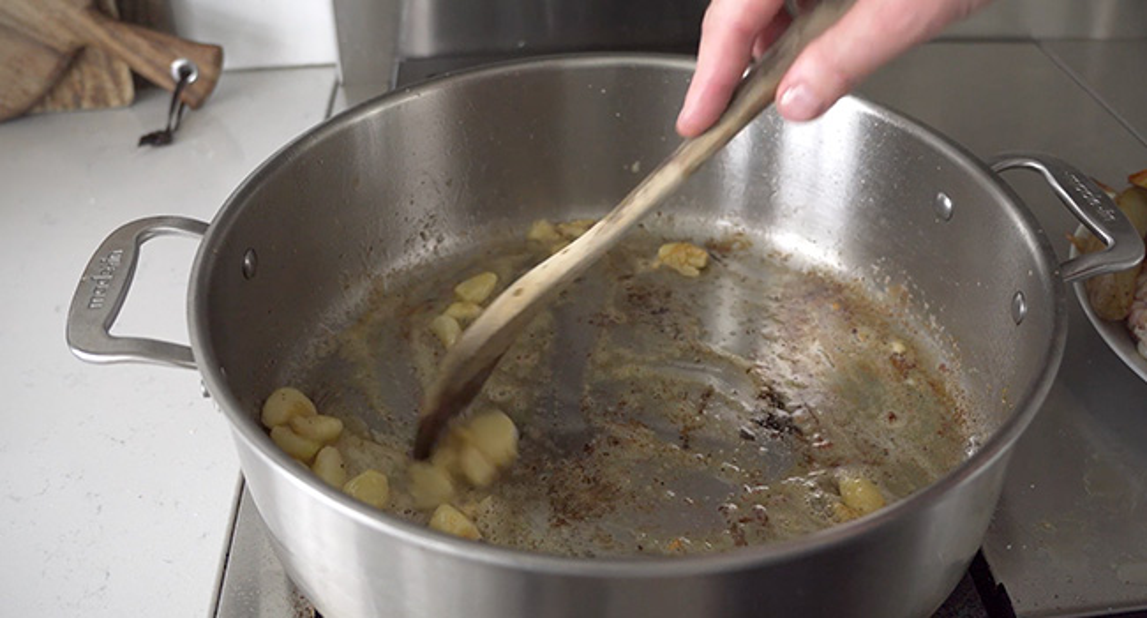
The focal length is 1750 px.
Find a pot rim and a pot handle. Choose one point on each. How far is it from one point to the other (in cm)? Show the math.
Pot rim: at (611, 562), depth ~ 54.6 cm
Pot handle: at (113, 293), depth ~ 65.3 cm
Offset across the image ~ 20.2 cm
Depth offset = 65.3 - 54.6 = 10.7 cm
Total distance = sqrt(offset across the image**2 + depth offset**2) = sqrt(20.2**2 + 10.7**2) = 22.9 cm
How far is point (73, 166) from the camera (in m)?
0.904
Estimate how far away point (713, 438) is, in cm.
74.3
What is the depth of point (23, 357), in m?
0.783
